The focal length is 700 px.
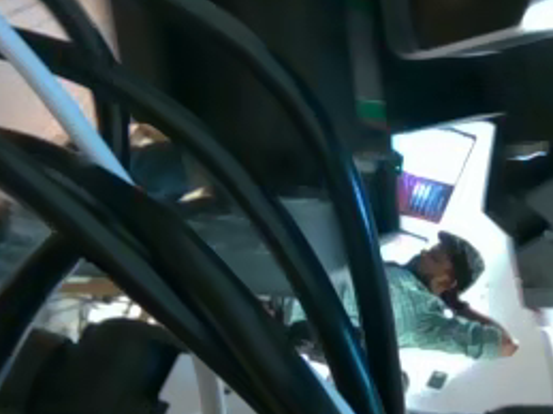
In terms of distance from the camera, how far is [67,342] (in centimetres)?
47.0

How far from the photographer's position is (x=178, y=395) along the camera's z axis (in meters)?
0.433

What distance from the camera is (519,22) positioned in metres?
0.099

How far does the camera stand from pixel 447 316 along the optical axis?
2289 mm

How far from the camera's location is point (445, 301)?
7.658 ft

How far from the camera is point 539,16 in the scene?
9.5 cm
